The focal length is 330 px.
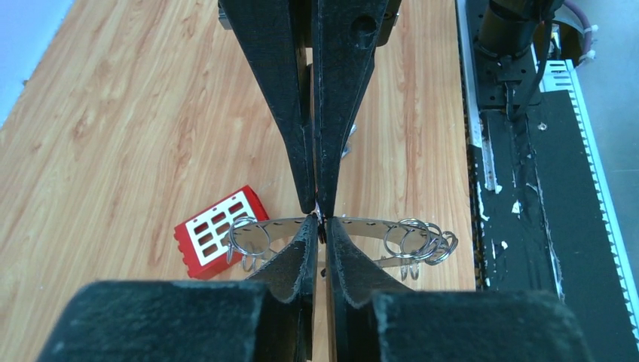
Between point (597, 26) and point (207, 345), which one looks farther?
point (597, 26)

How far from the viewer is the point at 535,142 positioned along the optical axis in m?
0.367

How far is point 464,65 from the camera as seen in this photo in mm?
430

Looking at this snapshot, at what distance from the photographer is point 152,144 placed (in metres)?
0.457

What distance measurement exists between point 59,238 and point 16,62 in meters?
0.368

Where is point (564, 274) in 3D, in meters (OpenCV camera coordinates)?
(0.230, 0.088, 0.310)

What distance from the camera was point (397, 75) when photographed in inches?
17.35

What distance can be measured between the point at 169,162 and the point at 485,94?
0.419 metres

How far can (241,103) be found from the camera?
46.2cm

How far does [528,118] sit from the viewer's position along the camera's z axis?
38.0cm

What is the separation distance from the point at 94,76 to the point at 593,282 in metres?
0.730

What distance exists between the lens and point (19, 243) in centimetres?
42.6

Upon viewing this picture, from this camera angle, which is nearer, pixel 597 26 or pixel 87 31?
pixel 597 26

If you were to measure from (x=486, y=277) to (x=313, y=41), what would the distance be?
0.312 m

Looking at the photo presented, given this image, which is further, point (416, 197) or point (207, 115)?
point (207, 115)

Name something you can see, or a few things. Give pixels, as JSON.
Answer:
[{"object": "keyring", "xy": [386, 239]}]

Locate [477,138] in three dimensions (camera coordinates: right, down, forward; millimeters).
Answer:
(181, -54, 386)

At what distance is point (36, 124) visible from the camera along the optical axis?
1.677 feet
